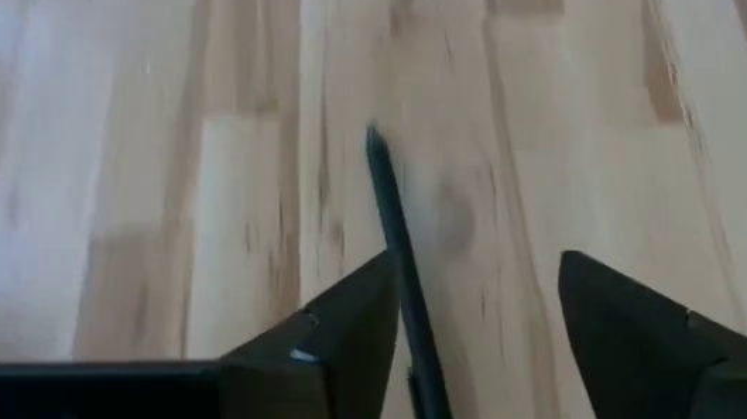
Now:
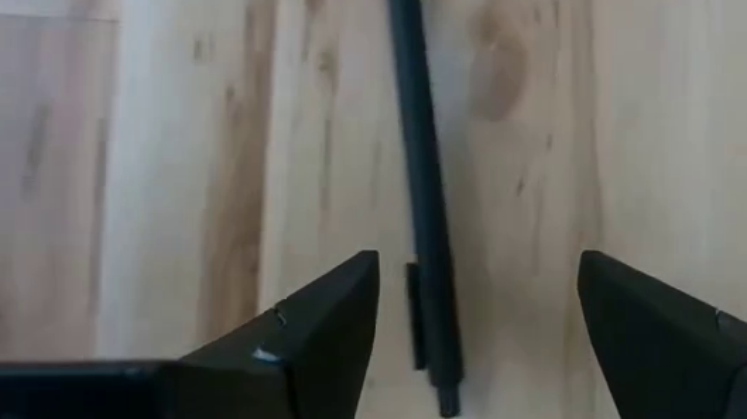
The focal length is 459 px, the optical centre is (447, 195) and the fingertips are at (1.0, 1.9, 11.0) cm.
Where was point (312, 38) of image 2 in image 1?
[324, 219]
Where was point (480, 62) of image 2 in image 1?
[443, 220]
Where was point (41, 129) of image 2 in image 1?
[144, 300]
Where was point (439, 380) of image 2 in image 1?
out of view
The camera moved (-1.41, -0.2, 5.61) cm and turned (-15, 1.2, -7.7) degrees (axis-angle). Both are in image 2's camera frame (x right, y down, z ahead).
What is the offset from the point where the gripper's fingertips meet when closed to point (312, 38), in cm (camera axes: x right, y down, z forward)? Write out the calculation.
In image 1: (324, 219)
Lens distortion: small
Without the rotation = (324, 219) rotated by (15, -1.2, 7.7) degrees = (316, 79)
Parallax in y = 79 − 38 = 41 px
Pixels from centre = 79 − 195 = -116 px
Depth = (focal length × move down − pixels from centre × move ahead) ÷ parallax = (459 × (-0.2) − (-116) × 5.61) ÷ 41 = (-91.8 − (-650.76)) ÷ 41 = 558.96 ÷ 41 = 13.6 cm
Right of the camera = (x − centre x) × depth ÷ focal length = (312 − 447) × 13.6 ÷ 459 = -4.0 cm
Down from the camera = (y − centre y) × depth ÷ focal length = (38 − 195) × 13.6 ÷ 459 = -4.7 cm
Offset = (right, down, depth) − fingertips = (-4.0, -4.7, 13.6) − (1.0, 1.9, 11.0) = (-5.0, -6.6, 2.6) cm
Would closing now pinch that exact spot? no
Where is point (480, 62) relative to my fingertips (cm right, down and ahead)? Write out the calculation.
In image 1: (443, 220)
Lens distortion: small
Without the rotation = (443, 220) rotated by (15, -1.2, 7.7) degrees = (438, 97)
Parallax in x = 438 − 480 = -42 px
Pixels from centre = 438 − 447 = -9 px
Depth = (focal length × move right − pixels from centre × move ahead) ÷ parallax = (459 × (-1.41) − (-9) × 5.61) ÷ (-42) = (-647.19 − (-50.49)) ÷ (-42) = -596.7 ÷ (-42) = 14.2 cm
Right of the camera = (x − centre x) × depth ÷ focal length = (480 − 447) × 14.2 ÷ 459 = 1.0 cm
Down from the camera = (y − centre y) × depth ÷ focal length = (62 − 195) × 14.2 ÷ 459 = -4.1 cm
Offset = (right, down, depth) − fingertips = (1.0, -4.1, 14.2) − (1.0, 1.9, 11.0) = (0.0, -6.0, 3.2) cm
Would closing now pinch that exact spot? no
